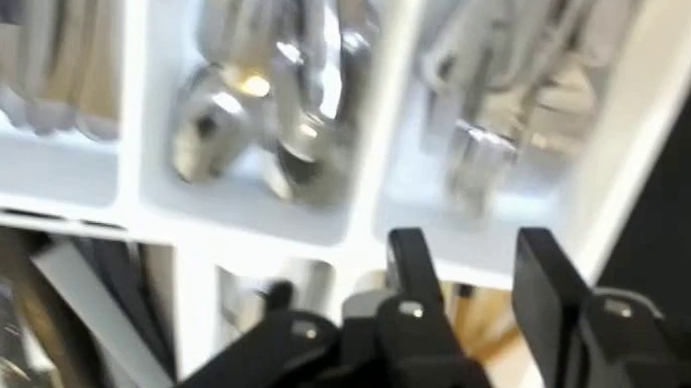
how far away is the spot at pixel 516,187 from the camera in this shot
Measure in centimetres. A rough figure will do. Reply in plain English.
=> The depth is 31 cm.
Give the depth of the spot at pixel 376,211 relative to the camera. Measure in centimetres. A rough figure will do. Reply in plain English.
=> Estimated at 30 cm.
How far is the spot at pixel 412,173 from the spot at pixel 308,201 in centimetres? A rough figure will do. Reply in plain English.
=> ~5 cm
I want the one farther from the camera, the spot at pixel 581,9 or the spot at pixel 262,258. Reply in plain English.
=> The spot at pixel 262,258 is deeper.
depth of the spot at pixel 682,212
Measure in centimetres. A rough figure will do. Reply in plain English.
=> 33 cm or so.
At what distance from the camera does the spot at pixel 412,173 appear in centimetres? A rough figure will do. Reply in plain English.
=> It's roughly 31 cm from the lens.
